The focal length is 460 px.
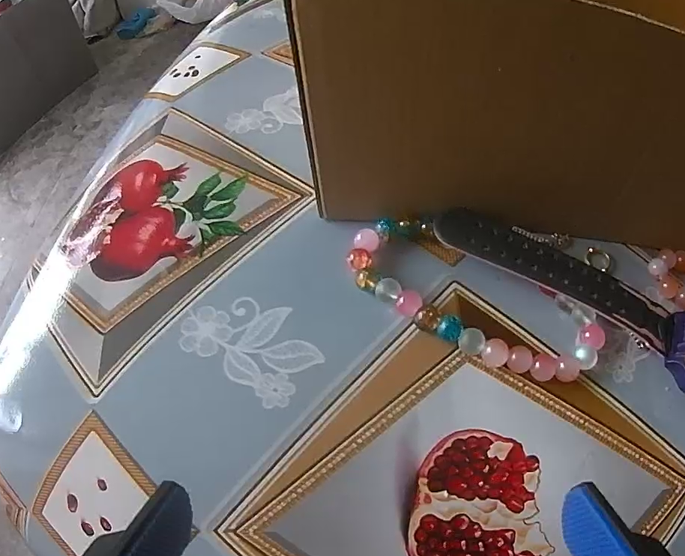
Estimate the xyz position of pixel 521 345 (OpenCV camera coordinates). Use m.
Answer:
(0.067, 0.024, 0.163)

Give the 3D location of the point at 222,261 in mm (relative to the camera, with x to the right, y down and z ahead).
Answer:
(-52, -8, 195)

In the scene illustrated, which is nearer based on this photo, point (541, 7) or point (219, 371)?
point (541, 7)

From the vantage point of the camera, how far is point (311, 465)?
147 millimetres

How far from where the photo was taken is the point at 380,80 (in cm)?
13.6

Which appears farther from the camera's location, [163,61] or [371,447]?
[163,61]

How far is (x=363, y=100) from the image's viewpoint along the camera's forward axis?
143 mm

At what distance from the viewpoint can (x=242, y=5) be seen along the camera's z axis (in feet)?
1.168

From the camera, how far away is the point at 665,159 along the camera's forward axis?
0.137 metres

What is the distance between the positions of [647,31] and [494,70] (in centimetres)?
5.0

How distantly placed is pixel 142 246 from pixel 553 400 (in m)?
0.189

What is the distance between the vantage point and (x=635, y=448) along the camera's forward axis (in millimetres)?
136

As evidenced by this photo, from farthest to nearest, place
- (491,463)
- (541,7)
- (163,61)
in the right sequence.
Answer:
(163,61), (491,463), (541,7)

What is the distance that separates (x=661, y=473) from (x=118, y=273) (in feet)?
0.801

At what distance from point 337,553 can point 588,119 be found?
168 mm

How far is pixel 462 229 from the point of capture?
0.586 feet

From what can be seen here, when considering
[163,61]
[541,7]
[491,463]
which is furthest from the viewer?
[163,61]

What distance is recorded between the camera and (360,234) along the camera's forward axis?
188 mm

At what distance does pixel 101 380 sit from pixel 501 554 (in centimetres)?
16.9

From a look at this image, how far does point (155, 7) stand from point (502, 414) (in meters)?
1.837

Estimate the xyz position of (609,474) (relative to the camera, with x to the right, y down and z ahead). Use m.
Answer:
(0.095, 0.066, 0.133)

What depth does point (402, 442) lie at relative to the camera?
148 mm
